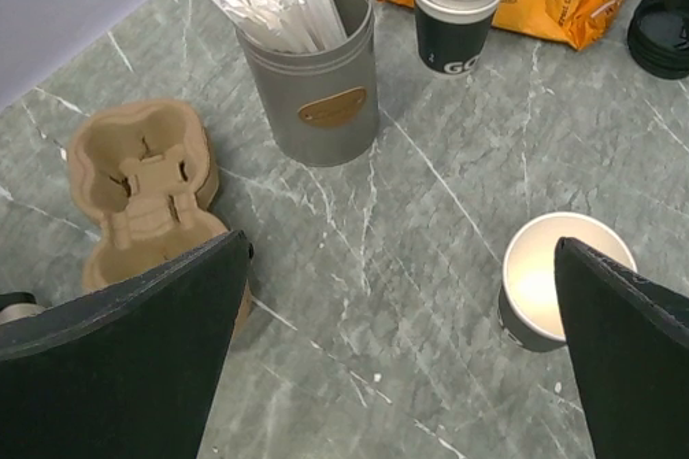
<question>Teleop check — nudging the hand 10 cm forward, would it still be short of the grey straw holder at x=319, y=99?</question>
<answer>yes</answer>
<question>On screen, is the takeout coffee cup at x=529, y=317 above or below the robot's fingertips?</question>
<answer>below</answer>
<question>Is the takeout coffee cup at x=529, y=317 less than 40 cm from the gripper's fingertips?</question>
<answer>yes</answer>
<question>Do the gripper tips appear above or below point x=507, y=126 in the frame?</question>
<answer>below</answer>
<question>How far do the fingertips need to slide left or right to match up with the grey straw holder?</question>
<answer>7.5 cm to the left</answer>
